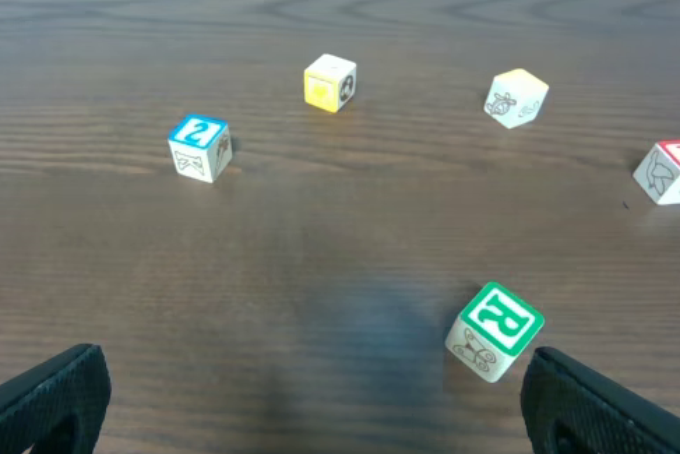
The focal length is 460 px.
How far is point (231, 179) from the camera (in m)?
0.309
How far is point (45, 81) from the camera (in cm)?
38.6
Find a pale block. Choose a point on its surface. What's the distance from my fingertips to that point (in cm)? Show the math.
Where the fingertips would meet: pixel (308, 371), depth ≈ 9.5 cm
Pale block: pixel (518, 91), depth ≈ 33.0 cm
Ahead = object depth - fingertip depth = 33.0 - 9.5 = 23.5 cm
Right of the fingertips ≈ 15.2 cm
Down from the fingertips ≈ -12.1 cm
Total distance = sqrt(ahead^2 + right^2 + down^2) = sqrt(23.5^2 + 15.2^2 + (-12.1)^2) = 30.5 cm
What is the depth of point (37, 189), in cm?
30.1
